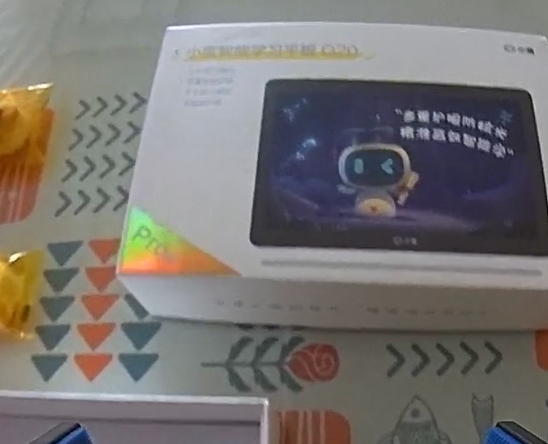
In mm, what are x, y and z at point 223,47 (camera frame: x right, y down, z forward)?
(-32, -110, 374)

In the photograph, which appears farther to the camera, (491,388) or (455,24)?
(455,24)

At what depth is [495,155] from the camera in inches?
12.67

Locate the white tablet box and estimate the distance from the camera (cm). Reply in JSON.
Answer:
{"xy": [355, 172], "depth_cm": 32.5}

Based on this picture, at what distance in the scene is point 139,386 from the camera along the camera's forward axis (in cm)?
35.8

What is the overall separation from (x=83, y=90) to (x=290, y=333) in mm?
256

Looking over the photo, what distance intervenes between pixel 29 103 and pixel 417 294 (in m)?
0.31

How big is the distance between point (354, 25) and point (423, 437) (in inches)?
9.93

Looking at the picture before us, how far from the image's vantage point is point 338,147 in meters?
0.33

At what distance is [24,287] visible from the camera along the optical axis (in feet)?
1.24

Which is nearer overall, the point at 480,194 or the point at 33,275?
the point at 480,194

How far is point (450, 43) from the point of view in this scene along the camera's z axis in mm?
360

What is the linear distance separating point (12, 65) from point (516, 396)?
0.47 metres

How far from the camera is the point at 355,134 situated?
336 millimetres

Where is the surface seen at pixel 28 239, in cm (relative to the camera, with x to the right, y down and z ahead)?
(-17.3, 0.9, 41.1)

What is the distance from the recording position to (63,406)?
0.33 metres

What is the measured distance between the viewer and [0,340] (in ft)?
1.25

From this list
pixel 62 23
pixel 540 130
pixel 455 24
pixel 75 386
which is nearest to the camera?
pixel 540 130
